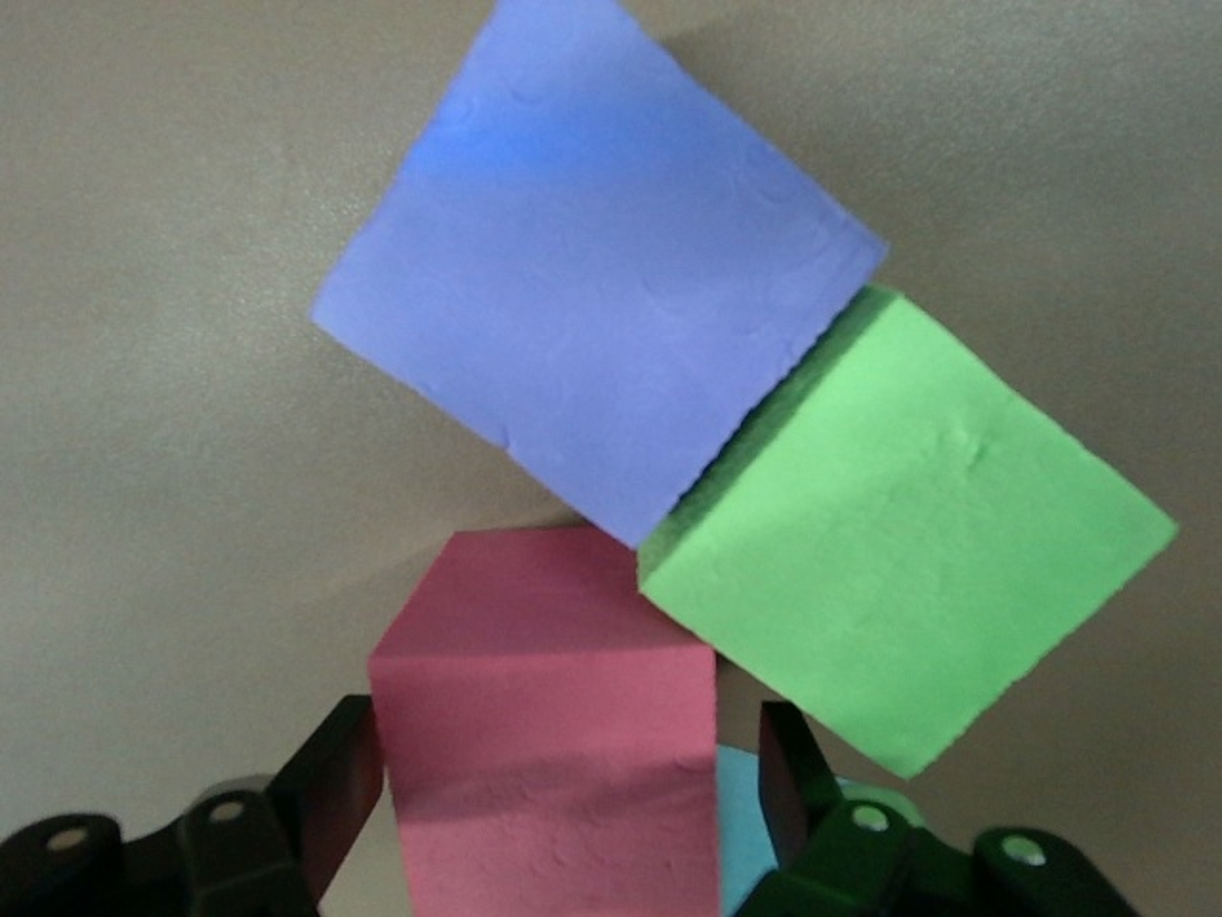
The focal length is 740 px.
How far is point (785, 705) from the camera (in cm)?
15.2
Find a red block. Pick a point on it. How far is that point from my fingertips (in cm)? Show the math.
Where the fingertips would meet: pixel (570, 746), depth: about 16.4 cm
Red block: pixel (545, 726), depth: about 12.6 cm
Ahead = object depth - fingertip depth = 12.6 - 16.4 = -3.8 cm
Right of the fingertips: about -0.2 cm
Down from the fingertips: about -1.8 cm
Distance = sqrt(ahead^2 + right^2 + down^2) = sqrt((-3.8)^2 + (-0.2)^2 + (-1.8)^2) = 4.2 cm
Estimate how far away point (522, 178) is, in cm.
10.2
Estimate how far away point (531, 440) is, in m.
0.112
